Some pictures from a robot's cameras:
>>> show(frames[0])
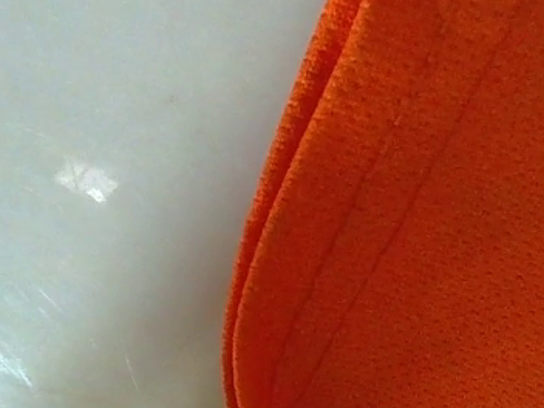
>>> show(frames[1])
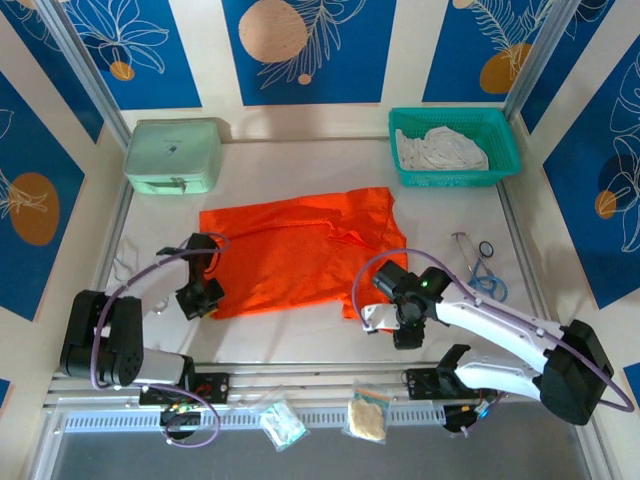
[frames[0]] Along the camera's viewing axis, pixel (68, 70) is 2.6 inches out.
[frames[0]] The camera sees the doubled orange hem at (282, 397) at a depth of 3.1 inches.
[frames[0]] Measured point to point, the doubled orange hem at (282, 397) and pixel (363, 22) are 1.9 inches apart.
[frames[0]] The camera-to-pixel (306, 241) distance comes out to 2.8 inches.
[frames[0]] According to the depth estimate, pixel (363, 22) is 2.5 inches from the camera.
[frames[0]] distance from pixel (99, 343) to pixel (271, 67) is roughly 1.7 inches
